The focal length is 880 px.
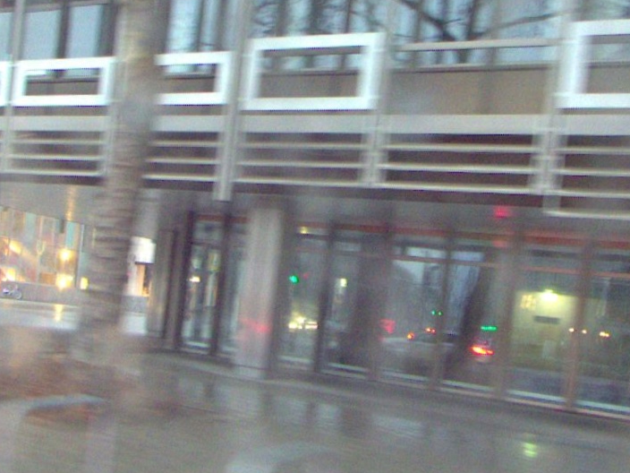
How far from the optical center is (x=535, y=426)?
44.7 feet

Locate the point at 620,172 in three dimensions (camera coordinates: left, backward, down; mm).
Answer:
(-3890, -11812, -753)

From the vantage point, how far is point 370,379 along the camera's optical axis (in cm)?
1724

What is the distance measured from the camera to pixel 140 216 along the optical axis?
33.9 ft

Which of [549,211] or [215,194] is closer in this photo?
[549,211]

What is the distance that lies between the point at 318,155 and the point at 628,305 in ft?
68.1

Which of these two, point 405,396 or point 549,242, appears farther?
point 549,242

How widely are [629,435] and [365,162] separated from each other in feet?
18.7

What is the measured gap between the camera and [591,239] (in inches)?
627

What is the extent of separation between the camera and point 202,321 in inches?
819

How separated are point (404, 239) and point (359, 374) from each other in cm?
273

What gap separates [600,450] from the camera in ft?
39.2

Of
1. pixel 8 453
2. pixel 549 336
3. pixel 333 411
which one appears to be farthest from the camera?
pixel 549 336

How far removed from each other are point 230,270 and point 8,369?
9.58m

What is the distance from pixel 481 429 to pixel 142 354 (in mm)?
7645

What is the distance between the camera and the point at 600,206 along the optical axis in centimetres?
1294

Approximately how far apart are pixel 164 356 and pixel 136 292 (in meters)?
7.54

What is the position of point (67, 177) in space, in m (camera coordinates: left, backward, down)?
(4.47, -15.79, -1.02)

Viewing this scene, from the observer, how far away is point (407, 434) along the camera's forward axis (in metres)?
11.0

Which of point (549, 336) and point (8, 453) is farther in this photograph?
point (549, 336)

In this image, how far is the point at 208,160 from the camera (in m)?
14.7

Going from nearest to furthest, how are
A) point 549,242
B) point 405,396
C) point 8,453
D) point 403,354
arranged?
1. point 8,453
2. point 405,396
3. point 549,242
4. point 403,354

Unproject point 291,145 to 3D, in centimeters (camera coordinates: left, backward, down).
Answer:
(40, -1397, -133)
